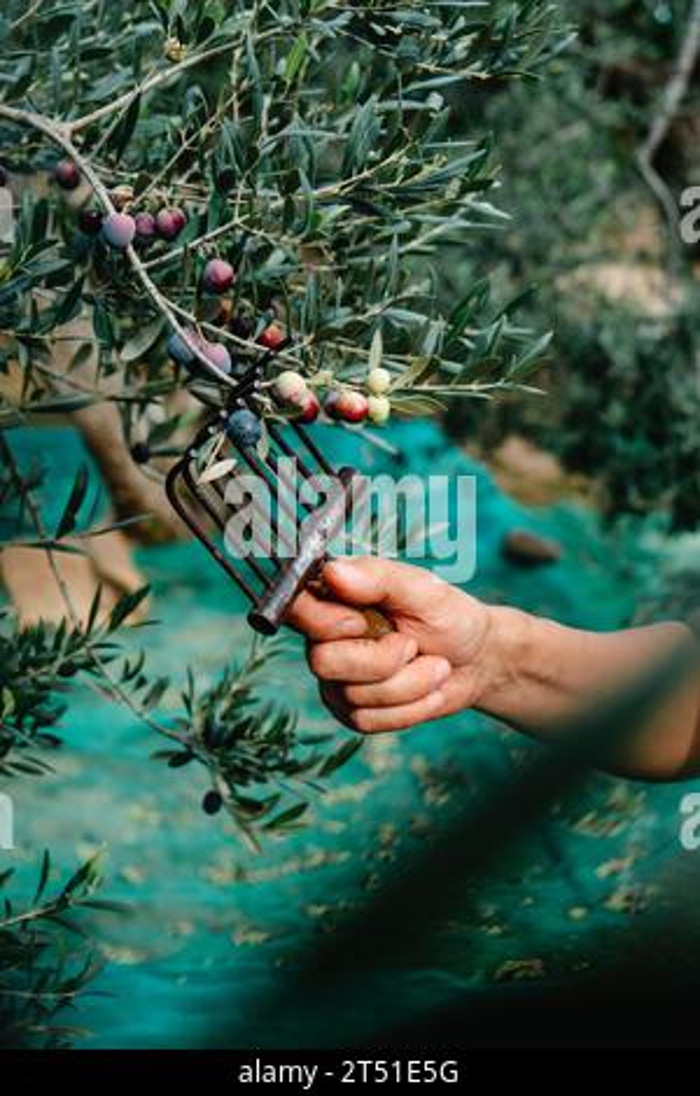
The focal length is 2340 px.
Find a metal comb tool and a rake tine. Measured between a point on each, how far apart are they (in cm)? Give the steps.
Metal comb tool: pixel (288, 507), depth ≈ 121.9 cm
Rake tine: pixel (201, 532), depth ≈ 123.1 cm
Offset across the image ≈ 4.8 cm
Depth offset = 123.1 - 121.9 = 1.2 cm
Distance = sqrt(offset across the image^2 + depth offset^2) = sqrt(4.8^2 + 1.2^2) = 4.9 cm
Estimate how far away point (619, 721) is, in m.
0.76
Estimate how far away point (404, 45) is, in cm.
134.9
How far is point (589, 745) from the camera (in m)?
0.75
